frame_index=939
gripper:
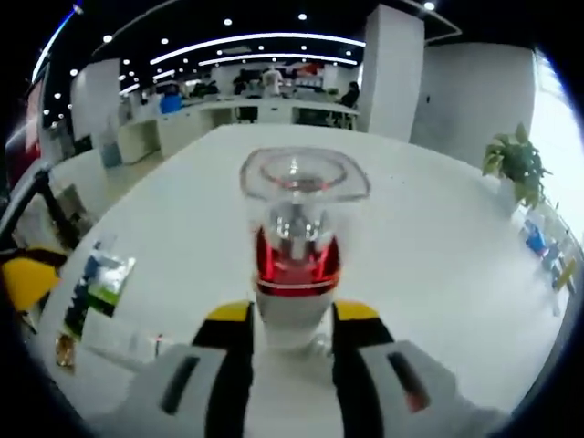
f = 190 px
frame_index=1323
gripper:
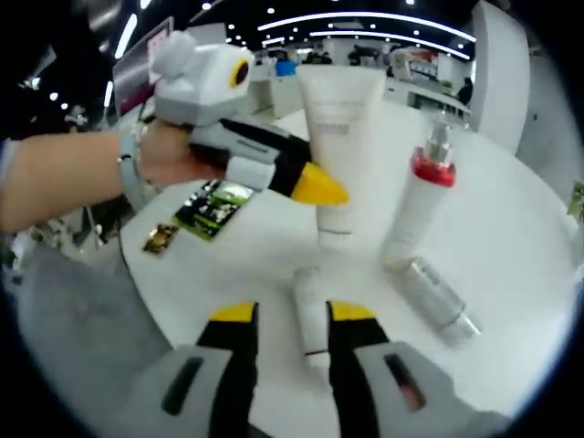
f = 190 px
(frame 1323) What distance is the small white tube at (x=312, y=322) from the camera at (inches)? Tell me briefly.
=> It's 5.6 inches away.
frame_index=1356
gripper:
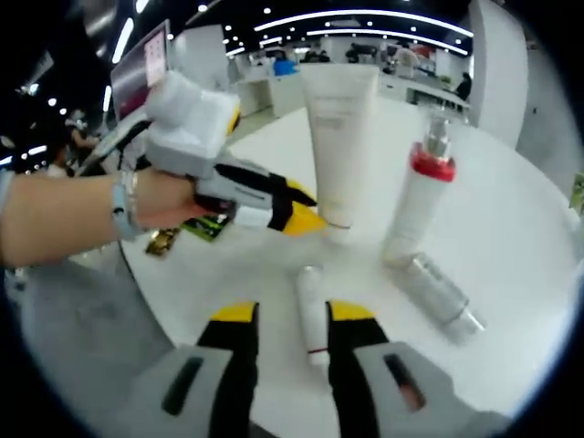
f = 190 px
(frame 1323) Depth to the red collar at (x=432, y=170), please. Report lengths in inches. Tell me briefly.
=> That's 4.1 inches.
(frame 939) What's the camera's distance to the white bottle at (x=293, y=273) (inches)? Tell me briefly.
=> Close to 2.8 inches.
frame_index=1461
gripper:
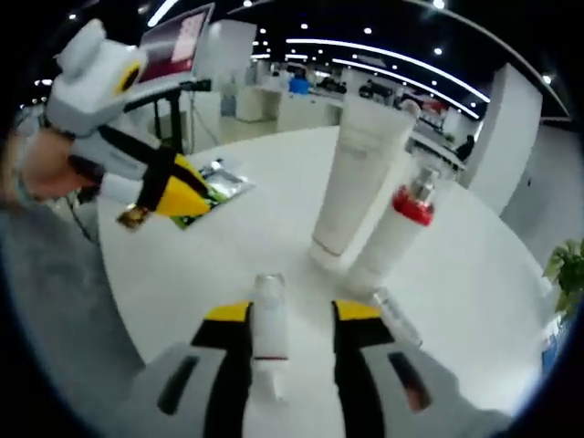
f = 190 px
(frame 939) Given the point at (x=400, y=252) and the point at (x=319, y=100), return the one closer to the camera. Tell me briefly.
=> That's the point at (x=400, y=252).
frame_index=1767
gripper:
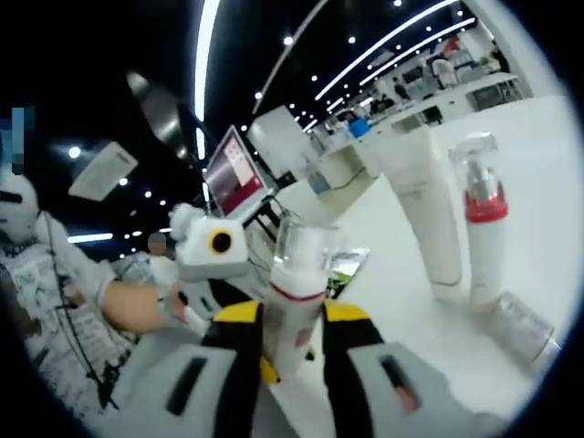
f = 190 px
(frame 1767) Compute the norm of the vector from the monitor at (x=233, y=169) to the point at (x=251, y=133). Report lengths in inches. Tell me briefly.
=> It comes to 167.3 inches.
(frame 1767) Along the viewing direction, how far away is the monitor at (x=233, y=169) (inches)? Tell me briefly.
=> It's about 24.5 inches away.
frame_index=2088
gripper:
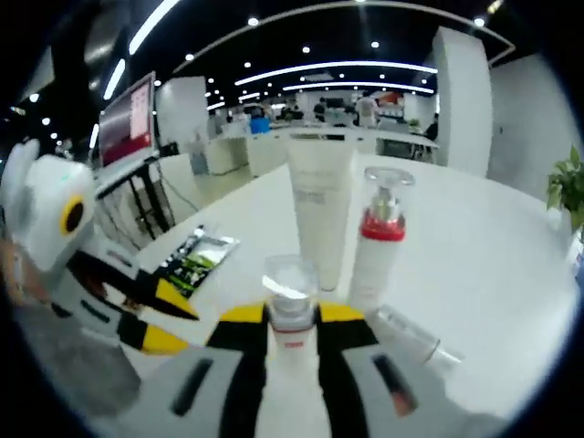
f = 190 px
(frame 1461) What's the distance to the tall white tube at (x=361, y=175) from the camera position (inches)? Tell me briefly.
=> I'd estimate 5.8 inches.
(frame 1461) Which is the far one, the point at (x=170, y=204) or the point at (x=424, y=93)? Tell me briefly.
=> I think the point at (x=424, y=93).
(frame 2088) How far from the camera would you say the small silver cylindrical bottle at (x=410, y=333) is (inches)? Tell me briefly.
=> Roughly 5.4 inches from the viewpoint.
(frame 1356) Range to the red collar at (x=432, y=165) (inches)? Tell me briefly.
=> The red collar at (x=432, y=165) sits about 4.1 inches away.
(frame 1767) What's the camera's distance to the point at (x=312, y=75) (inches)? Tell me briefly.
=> About 148.0 inches from the camera.
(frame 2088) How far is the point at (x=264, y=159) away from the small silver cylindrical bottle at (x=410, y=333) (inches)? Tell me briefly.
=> Close to 116.5 inches.
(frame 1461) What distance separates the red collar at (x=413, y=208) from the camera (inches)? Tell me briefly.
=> That's 4.8 inches.
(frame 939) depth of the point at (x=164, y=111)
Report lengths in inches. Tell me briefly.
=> Depth: 81.4 inches.
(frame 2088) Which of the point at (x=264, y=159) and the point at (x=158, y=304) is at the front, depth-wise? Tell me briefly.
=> That would be the point at (x=158, y=304).
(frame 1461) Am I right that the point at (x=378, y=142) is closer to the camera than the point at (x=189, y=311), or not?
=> Yes.
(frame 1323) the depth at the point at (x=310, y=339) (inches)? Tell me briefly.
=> 5.2 inches or so.
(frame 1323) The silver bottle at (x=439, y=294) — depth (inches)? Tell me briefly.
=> Estimated at 5.3 inches.
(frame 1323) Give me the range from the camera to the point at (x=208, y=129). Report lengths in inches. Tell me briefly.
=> It's 4.7 inches away.
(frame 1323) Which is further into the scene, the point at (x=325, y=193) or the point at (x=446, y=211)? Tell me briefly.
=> I'd go with the point at (x=446, y=211).
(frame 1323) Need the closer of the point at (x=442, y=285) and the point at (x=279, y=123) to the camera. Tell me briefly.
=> I'd say the point at (x=442, y=285).
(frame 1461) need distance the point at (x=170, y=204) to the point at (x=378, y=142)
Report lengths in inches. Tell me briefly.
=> It's about 6.6 inches.
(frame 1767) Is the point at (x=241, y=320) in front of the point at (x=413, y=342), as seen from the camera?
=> Yes.
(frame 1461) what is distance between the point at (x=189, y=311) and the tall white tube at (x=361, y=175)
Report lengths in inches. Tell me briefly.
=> Approximately 8.1 inches.
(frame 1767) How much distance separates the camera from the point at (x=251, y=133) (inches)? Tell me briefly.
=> 170.5 inches, roughly.
